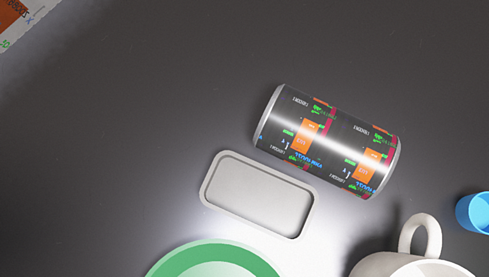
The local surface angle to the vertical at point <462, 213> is 4 degrees.
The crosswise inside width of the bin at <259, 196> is 1.9 in.
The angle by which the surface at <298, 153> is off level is 50 degrees.
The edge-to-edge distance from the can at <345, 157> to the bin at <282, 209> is 0.4 in.
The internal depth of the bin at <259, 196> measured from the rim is 0.8 in.
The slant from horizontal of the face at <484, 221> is 0 degrees.
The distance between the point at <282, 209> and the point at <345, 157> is 3.5 in.
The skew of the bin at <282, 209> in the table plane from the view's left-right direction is 24 degrees.
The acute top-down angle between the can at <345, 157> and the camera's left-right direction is 26 degrees.
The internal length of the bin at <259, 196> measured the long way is 3.9 in.
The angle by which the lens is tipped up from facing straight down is 10 degrees.
